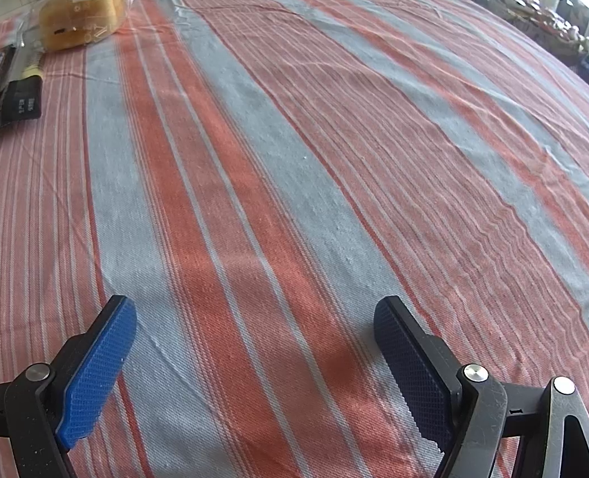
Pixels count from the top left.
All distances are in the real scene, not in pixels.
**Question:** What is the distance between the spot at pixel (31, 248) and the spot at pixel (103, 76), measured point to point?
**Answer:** about 13.8 centimetres

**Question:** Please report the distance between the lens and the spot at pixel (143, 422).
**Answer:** about 9.1 centimetres

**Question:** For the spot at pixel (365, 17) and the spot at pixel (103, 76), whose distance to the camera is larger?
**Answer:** the spot at pixel (365, 17)

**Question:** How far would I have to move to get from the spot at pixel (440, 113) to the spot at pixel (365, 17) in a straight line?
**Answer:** about 14.9 centimetres

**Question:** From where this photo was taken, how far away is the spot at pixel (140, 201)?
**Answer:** about 13.7 centimetres

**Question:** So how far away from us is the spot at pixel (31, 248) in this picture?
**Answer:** about 11.8 centimetres

